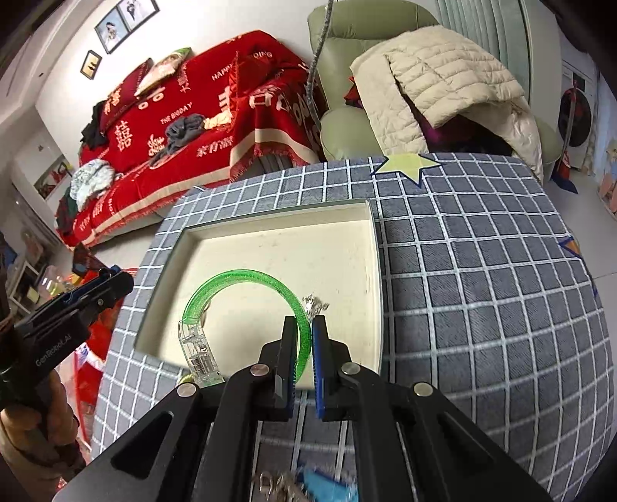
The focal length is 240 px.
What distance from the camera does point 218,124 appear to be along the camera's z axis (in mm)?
1130

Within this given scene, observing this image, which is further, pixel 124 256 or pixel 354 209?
pixel 124 256

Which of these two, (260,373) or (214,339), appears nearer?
(260,373)

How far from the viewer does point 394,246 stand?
0.259 meters

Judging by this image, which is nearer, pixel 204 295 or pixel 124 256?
pixel 204 295

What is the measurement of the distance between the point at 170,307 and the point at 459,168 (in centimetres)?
49.9

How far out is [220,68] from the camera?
3.408 ft

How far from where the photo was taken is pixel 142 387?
0.776ft

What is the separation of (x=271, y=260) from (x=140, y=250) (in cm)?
163.8

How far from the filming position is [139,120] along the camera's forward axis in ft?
4.172

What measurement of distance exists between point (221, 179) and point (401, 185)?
2.893 feet

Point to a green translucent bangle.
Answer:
(247,275)

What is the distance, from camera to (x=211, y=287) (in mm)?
138

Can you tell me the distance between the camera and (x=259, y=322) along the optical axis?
25.0 cm

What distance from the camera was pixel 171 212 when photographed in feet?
1.535

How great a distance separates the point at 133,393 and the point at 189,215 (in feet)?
1.125

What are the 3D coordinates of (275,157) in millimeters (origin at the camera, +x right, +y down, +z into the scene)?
(-114, -456, 948)

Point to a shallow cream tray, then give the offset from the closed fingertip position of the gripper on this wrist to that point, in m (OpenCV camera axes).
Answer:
(374, 246), offset (0.073, -0.054, 0.105)

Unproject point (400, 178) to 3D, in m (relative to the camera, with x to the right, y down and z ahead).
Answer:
(0.150, -0.130, 0.325)
